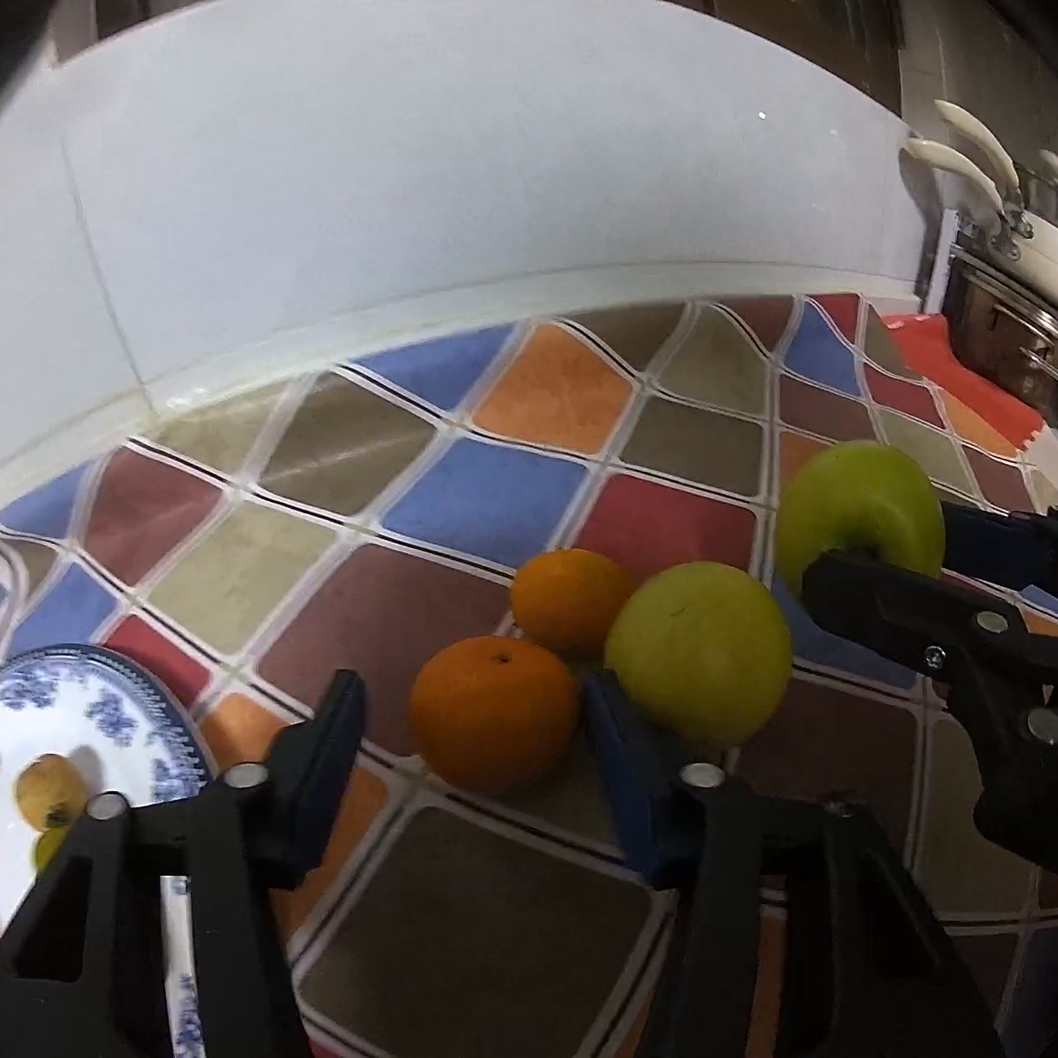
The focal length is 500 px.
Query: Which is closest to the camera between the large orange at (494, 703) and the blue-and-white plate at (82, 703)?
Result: The large orange
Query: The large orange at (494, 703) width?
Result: 3.8 cm
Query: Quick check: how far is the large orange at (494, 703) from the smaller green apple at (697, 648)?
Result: 4.5 cm
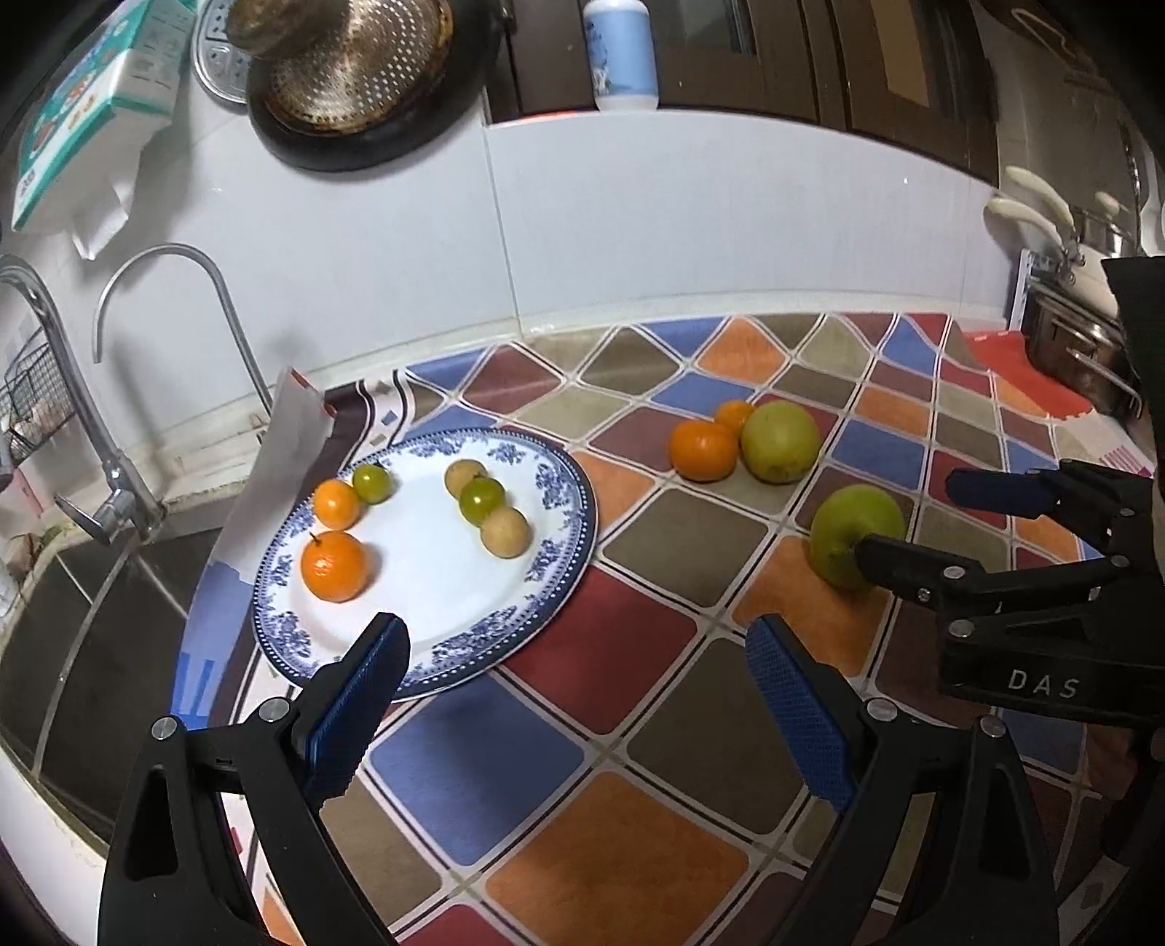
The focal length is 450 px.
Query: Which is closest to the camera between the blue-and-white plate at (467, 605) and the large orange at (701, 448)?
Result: The blue-and-white plate
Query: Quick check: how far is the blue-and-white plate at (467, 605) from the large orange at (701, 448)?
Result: 15.6 cm
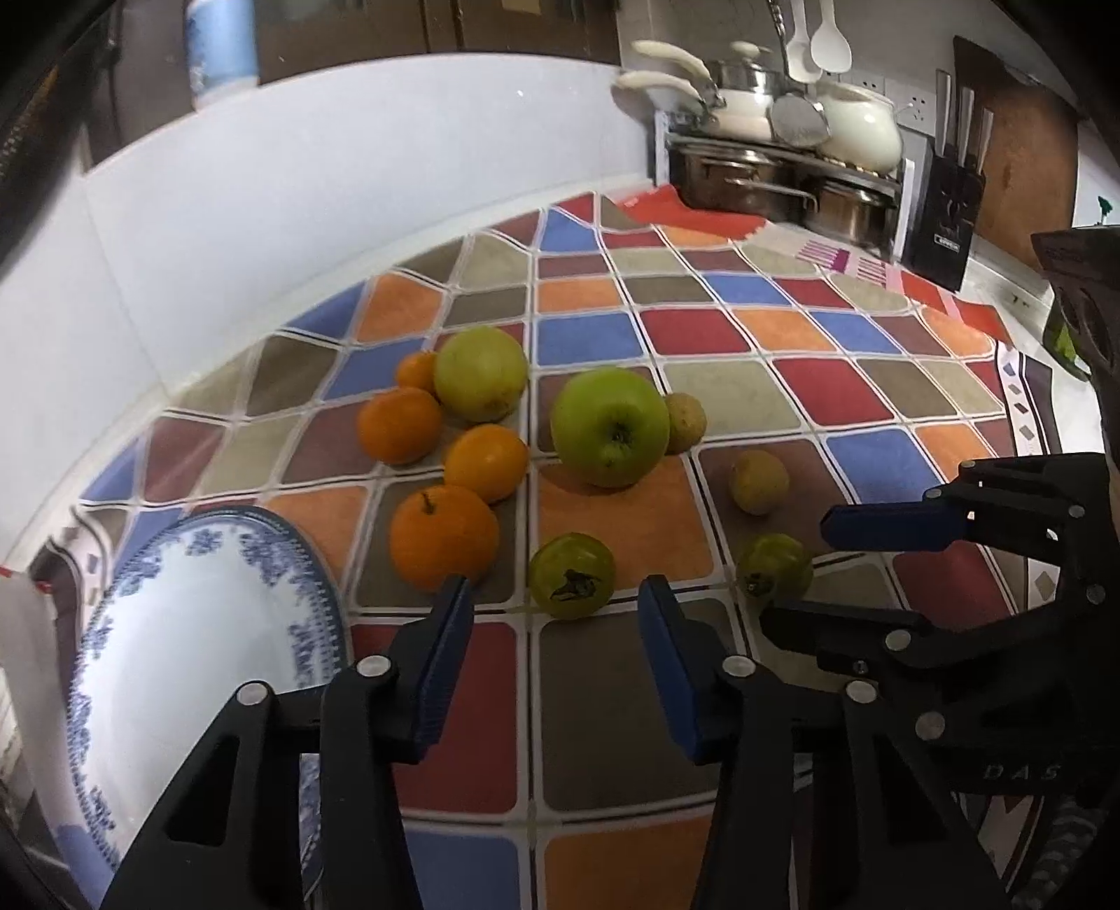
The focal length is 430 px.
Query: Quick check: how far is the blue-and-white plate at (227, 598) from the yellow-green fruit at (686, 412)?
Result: 23.1 cm
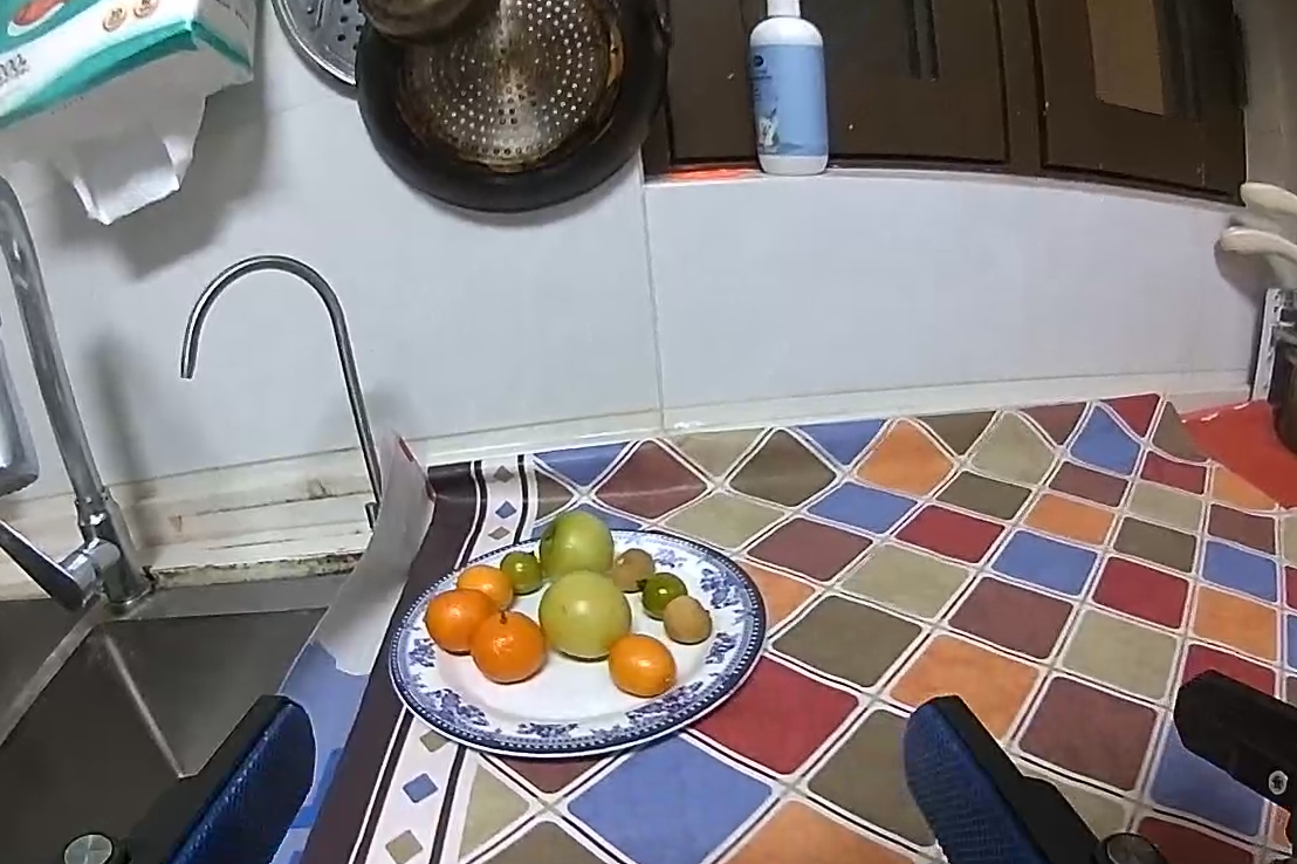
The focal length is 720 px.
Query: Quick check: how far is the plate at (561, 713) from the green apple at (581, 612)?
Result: 5.7 cm
